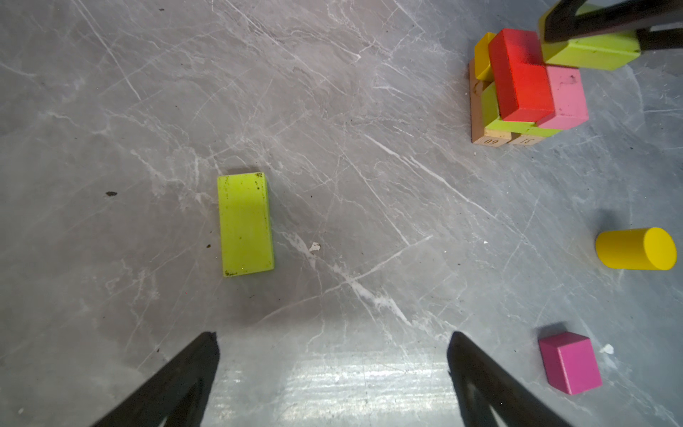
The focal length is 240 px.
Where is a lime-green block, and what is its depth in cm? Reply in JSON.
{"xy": [243, 190], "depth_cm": 15.6}
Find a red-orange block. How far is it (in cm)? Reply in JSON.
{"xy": [520, 76], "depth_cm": 16.6}
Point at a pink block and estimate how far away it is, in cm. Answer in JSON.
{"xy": [570, 362], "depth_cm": 17.0}
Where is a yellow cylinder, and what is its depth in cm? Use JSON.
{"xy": [615, 243], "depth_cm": 19.5}
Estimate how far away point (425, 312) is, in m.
0.17
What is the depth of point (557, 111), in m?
0.17
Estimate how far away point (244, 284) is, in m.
0.16
